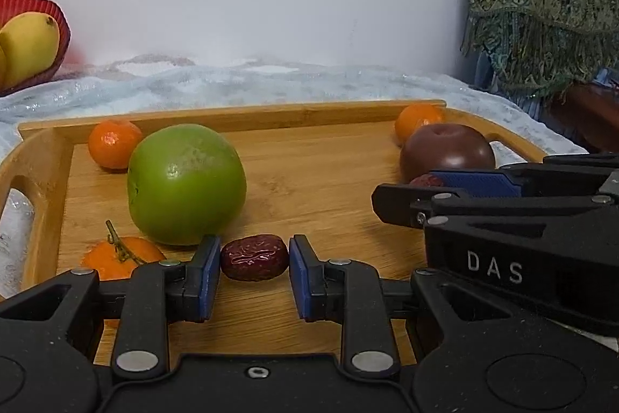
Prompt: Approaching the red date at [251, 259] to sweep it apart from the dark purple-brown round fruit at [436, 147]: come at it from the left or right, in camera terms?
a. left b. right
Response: b

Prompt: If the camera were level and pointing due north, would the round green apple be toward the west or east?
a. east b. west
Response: b

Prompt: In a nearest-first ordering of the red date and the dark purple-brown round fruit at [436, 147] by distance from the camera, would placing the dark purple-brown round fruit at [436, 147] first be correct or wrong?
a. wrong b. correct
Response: a

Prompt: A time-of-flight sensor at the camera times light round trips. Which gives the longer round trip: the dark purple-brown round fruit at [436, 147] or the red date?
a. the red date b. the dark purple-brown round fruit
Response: b

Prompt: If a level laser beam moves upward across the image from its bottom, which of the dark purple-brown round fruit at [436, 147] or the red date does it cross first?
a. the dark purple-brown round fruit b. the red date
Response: b

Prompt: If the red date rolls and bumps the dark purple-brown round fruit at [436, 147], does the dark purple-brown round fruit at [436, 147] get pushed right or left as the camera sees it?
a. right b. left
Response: a

